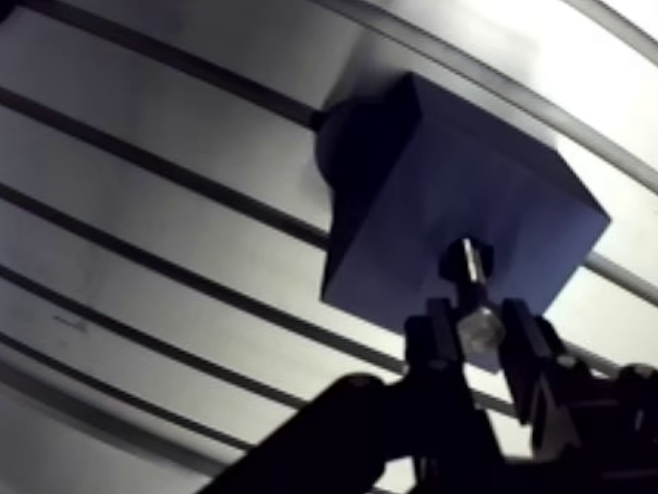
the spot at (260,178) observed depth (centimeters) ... 26
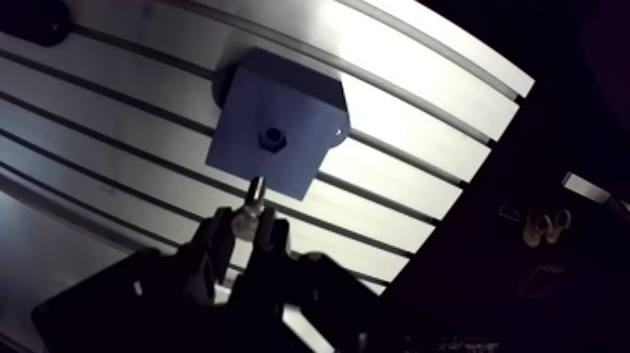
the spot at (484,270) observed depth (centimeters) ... 173
